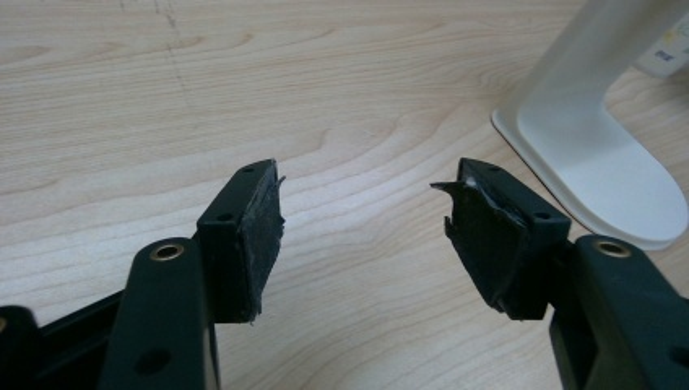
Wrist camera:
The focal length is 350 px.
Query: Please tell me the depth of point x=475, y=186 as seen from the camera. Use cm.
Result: 9.7
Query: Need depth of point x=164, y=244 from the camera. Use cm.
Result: 7.5
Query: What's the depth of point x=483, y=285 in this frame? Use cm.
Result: 9.1
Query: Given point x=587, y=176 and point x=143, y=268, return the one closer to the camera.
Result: point x=143, y=268
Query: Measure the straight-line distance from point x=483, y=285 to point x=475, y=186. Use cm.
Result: 2.6
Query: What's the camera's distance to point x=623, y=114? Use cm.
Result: 30.7
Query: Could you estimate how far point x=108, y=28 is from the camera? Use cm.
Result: 21.9
